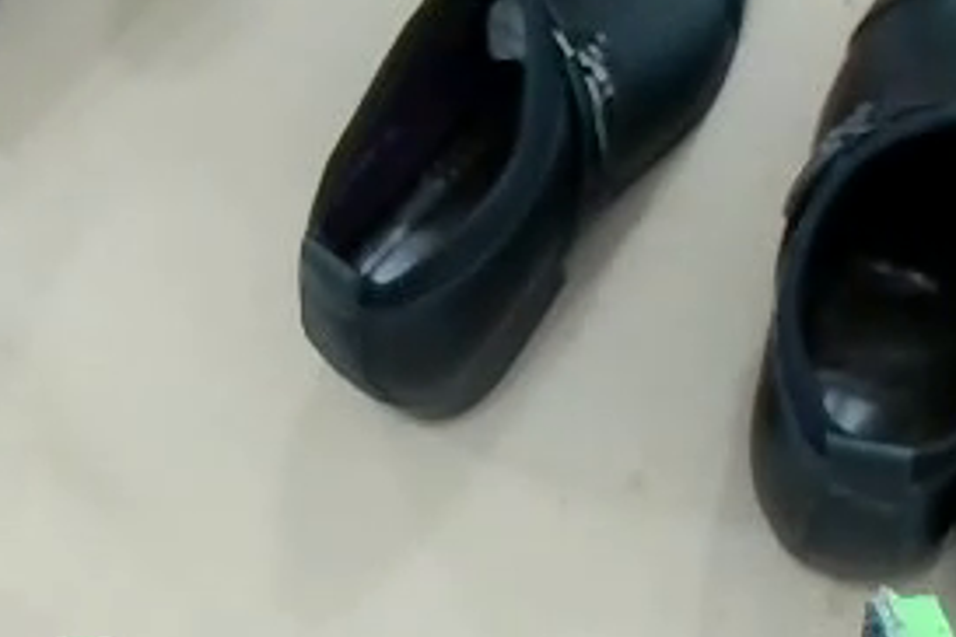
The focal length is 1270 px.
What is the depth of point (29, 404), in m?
0.493
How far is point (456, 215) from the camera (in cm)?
44.7
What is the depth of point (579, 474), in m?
0.434
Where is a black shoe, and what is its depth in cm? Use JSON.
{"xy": [569, 50], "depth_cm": 39.7}
